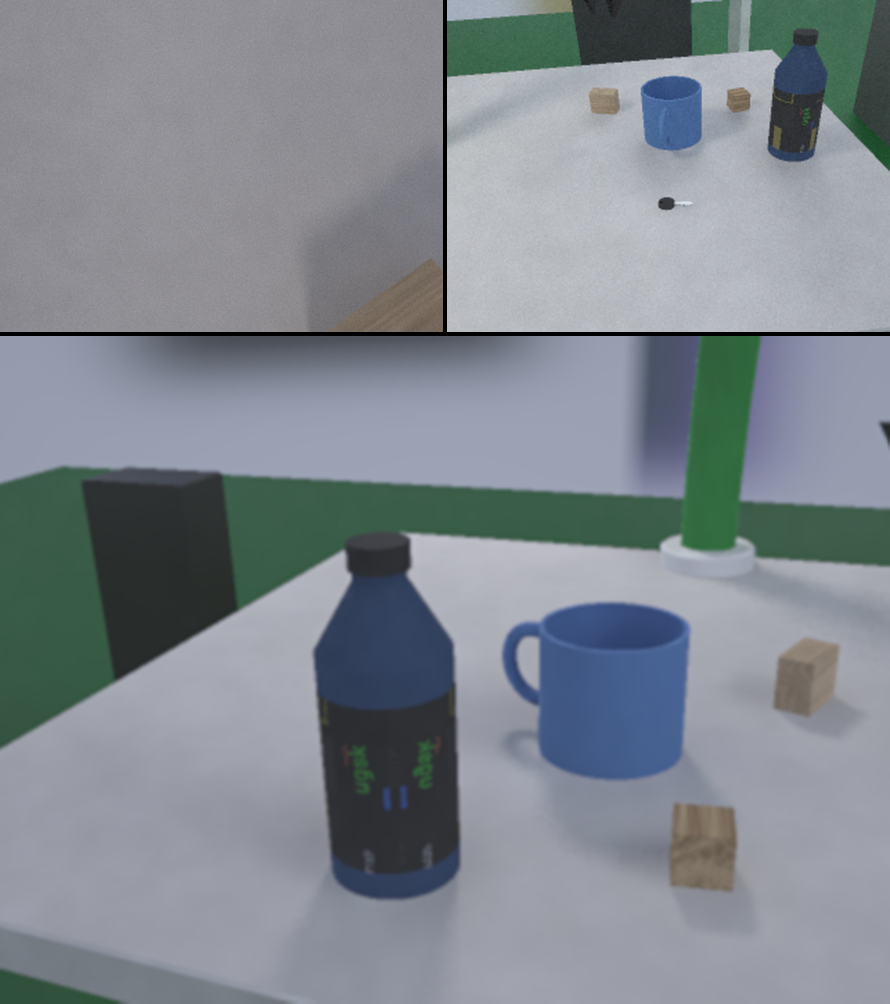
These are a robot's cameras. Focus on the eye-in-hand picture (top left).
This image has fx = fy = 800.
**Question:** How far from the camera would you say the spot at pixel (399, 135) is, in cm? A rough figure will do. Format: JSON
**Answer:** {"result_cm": 23}

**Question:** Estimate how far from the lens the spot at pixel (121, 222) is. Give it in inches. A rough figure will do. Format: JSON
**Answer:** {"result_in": 9}

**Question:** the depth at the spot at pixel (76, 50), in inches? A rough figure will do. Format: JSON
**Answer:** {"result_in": 9}

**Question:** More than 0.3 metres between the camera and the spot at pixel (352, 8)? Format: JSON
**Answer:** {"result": false}

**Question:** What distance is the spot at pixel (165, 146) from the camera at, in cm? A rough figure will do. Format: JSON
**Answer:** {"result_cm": 23}

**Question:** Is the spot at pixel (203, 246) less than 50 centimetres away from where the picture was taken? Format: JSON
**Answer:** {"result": true}

